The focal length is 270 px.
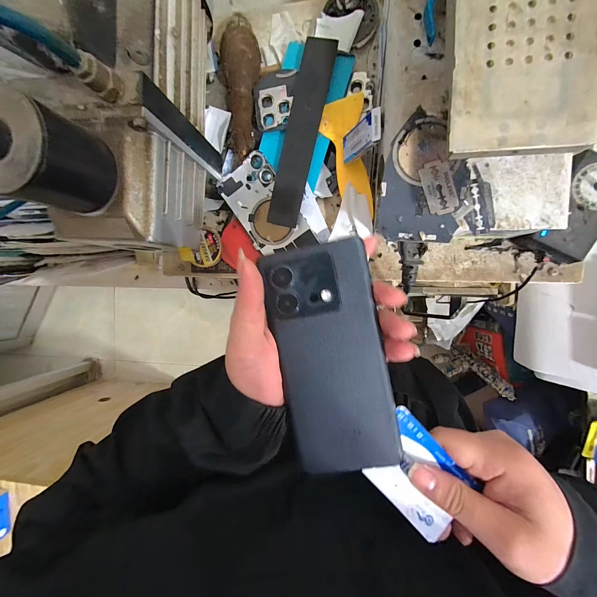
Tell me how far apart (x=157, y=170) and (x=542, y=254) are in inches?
13.77

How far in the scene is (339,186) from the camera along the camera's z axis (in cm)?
28.7

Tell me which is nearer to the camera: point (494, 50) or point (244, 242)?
point (494, 50)

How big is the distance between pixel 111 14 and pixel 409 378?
1.391 feet

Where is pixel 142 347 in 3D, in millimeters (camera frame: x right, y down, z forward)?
(-907, 285, 1574)

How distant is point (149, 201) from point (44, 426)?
4.951ft

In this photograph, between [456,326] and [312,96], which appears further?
[456,326]

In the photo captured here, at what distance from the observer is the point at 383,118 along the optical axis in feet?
0.76

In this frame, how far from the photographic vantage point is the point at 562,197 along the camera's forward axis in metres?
0.20

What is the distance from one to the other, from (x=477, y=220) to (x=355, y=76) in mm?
209

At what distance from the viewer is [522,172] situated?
0.21 m

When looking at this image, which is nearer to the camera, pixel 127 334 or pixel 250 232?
pixel 250 232

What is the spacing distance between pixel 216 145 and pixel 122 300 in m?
1.51

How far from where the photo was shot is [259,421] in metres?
0.19

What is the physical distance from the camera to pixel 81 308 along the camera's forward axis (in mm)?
1511

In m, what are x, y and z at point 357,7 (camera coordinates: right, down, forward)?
(0.063, -0.308, 0.286)

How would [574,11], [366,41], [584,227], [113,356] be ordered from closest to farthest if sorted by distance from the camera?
[574,11] → [584,227] → [366,41] → [113,356]

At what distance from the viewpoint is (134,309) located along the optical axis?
154.7cm

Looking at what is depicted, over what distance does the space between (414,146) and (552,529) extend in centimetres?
27.1

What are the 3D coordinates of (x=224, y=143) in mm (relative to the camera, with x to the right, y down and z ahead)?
(-83, -174, 304)

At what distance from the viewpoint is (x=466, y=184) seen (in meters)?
0.21

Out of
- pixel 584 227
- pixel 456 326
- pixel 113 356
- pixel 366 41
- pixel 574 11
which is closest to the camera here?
pixel 574 11

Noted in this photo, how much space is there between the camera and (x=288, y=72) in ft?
0.94
